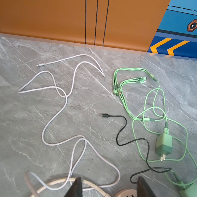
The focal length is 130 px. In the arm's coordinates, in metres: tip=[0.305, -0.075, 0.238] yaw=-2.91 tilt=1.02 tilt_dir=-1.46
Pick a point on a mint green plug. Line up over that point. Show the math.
Mint green plug: at (163, 143)
Going straight down, the gripper lands at: (92, 189)
Gap right in the image ≈ 0.170 m
Gap up in the image ≈ 0.093 m
Image right, in the arm's axes = (cos(yaw), sin(yaw)) = (cos(-2.91), sin(-2.91)) = (-0.973, -0.230)
Image up, in the arm's axes = (-sin(yaw), cos(yaw)) = (0.230, -0.973)
Move = gap right · image right + gap up · image up = 0.170 · (-0.973, -0.230) + 0.093 · (0.230, -0.973) = (-0.144, -0.130) m
New position = tip + move = (0.305, -0.075) + (-0.144, -0.130) = (0.161, -0.205) m
Distance to move = √((-0.144)² + (-0.130)²) = 0.194 m
Already lined up (within 0.02 m)? 0.194 ≥ 0.02, so no
